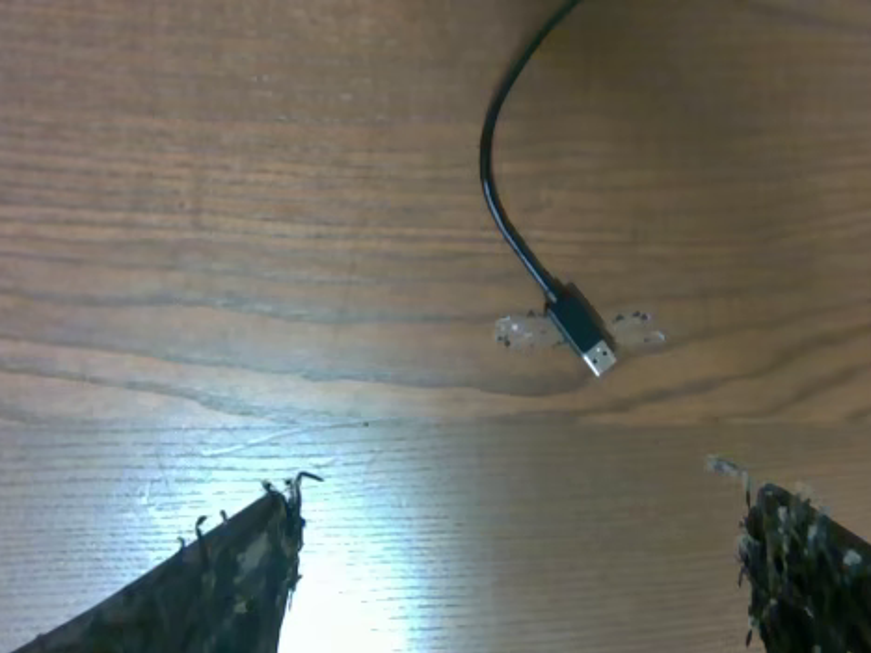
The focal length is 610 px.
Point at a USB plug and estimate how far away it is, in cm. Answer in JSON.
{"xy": [574, 317], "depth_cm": 27.6}
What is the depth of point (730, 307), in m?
0.293
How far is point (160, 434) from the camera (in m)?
0.260
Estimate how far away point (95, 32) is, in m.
0.234
